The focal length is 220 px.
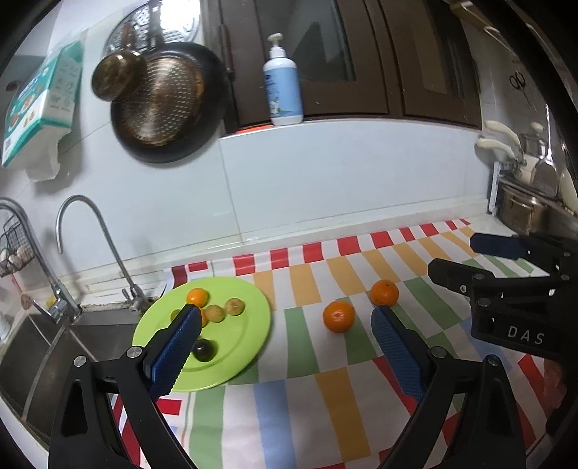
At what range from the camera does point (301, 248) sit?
428mm

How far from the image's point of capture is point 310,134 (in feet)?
1.160

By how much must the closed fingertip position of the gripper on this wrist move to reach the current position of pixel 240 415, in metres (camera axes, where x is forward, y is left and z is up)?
(0.046, 0.047, -0.143)

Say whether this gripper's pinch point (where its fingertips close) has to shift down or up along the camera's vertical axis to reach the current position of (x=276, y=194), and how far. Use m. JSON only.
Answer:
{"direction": "up", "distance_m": 0.127}

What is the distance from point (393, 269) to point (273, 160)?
28.1 centimetres

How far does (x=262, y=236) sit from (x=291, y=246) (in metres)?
0.061

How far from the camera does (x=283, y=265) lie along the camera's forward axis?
1.364ft

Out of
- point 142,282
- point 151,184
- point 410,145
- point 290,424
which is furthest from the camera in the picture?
point 142,282

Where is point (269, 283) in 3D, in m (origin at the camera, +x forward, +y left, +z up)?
(0.374, 0.029, -0.066)

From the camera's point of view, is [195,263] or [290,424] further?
[195,263]

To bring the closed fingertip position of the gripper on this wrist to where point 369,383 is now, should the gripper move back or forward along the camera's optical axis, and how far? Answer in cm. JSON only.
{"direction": "forward", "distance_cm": 6.0}

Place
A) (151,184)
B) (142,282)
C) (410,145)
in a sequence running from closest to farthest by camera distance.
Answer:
(151,184) < (410,145) < (142,282)

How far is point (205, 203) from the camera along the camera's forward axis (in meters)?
0.386

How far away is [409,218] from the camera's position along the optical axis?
439 mm

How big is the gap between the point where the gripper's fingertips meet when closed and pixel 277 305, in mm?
202

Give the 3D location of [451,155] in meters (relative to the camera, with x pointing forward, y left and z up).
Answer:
(0.397, -0.403, 0.218)

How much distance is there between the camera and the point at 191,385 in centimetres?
19.7

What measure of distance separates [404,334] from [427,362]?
0.061 ft

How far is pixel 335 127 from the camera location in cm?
35.2

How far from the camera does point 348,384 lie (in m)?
0.196

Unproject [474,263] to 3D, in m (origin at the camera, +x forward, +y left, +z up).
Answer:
(0.311, -0.362, -0.036)

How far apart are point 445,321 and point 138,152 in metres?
0.539

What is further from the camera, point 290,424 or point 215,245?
point 215,245

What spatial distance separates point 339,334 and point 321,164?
288 millimetres

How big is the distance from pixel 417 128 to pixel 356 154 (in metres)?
0.163

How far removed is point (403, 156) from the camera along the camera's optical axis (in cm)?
38.9

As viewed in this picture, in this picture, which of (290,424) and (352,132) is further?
(352,132)
